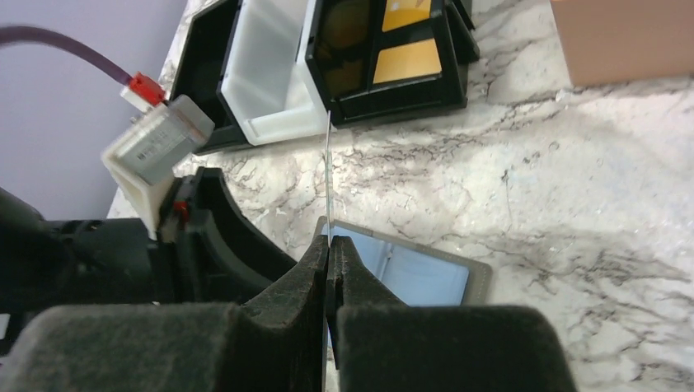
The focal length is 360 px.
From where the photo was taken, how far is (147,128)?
17.8 centimetres

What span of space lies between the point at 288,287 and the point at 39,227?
18.0 cm

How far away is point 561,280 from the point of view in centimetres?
21.3

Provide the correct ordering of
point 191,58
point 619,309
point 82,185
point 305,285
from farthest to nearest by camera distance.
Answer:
point 82,185 > point 191,58 > point 619,309 > point 305,285

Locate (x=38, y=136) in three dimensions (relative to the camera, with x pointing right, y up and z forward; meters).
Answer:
(-0.544, 0.105, 0.628)

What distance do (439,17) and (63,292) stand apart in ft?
0.92

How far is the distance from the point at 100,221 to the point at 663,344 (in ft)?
1.07

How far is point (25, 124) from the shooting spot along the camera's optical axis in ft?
2.02

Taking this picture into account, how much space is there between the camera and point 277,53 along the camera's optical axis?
41.8 centimetres

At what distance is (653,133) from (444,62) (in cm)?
13.0

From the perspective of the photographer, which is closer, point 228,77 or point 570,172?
point 570,172

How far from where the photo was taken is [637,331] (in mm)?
186

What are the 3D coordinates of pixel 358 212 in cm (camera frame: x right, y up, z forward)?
(1.1, -1.5, 32.0)

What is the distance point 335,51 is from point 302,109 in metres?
0.06

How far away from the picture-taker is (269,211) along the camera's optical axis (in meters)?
0.40

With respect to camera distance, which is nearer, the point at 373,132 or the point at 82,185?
the point at 373,132

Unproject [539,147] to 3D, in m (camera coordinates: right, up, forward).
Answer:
(0.131, 0.033, 0.241)

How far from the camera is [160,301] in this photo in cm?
21.0

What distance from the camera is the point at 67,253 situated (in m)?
0.21

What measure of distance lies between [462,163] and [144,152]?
212 mm

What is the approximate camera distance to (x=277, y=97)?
41.5 centimetres

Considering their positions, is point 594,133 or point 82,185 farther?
point 82,185

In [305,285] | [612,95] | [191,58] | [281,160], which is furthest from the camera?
[191,58]
